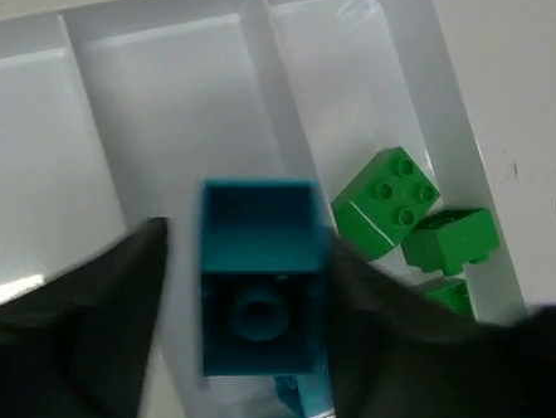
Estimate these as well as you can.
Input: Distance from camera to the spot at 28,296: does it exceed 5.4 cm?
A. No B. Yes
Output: B.
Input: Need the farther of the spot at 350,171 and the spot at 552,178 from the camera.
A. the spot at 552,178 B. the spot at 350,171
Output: A.
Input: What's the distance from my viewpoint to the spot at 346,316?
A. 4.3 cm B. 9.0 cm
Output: B.
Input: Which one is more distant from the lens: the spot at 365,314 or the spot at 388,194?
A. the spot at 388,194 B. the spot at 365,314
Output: A.
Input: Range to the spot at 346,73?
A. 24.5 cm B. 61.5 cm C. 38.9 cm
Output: A.
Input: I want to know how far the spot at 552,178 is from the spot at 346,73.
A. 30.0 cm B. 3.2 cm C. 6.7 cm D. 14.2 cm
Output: D.
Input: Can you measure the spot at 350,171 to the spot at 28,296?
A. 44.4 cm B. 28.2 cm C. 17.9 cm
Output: C.
